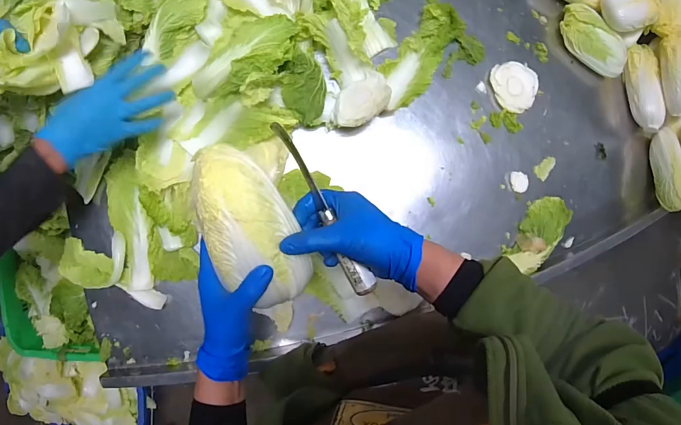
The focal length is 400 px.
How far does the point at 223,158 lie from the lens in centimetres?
36.4

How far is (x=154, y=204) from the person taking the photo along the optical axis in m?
0.541

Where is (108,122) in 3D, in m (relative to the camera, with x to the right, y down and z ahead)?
(-0.303, -0.113, 0.451)

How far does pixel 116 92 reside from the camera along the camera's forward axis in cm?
45.1

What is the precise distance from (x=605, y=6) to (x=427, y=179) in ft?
1.777

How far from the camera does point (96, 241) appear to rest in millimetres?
576

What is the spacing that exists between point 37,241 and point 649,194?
1.436m

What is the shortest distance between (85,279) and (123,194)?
0.166 metres

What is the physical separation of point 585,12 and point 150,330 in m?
1.004

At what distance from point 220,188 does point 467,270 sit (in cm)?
24.5

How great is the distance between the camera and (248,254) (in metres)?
0.361

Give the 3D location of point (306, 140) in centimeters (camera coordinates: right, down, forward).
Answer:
(-5.3, -11.3, 61.9)

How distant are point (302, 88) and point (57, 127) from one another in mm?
361

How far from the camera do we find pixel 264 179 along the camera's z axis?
37.0 cm

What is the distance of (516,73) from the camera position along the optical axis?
2.119 feet

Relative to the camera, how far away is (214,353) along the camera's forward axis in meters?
0.383

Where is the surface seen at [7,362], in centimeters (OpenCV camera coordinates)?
(-108.3, 56.8, 92.5)

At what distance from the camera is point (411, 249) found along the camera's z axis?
0.370 m
